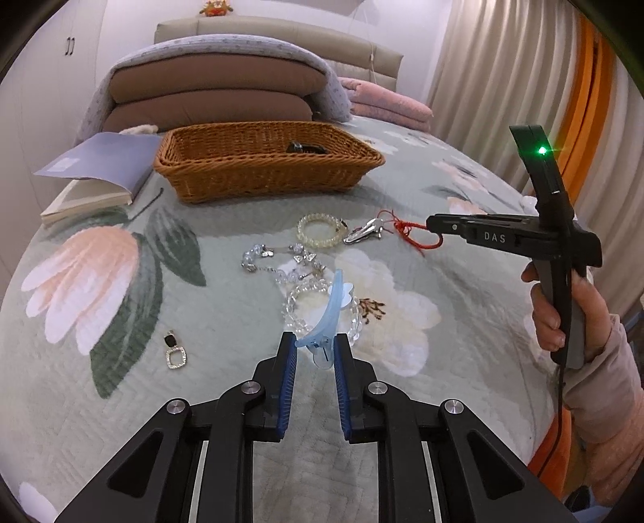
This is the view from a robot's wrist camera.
Between the pale blue plastic hair clip at pixel column 328, row 322 and the surface at column 200, row 300, the more distant from the lens is the surface at column 200, row 300.
The surface at column 336, row 416 appears at a camera distance of 0.132 metres.
Comparing how far the surface at column 238, row 373 and the surface at column 492, row 148 are from the camera, the farther is the surface at column 492, row 148.
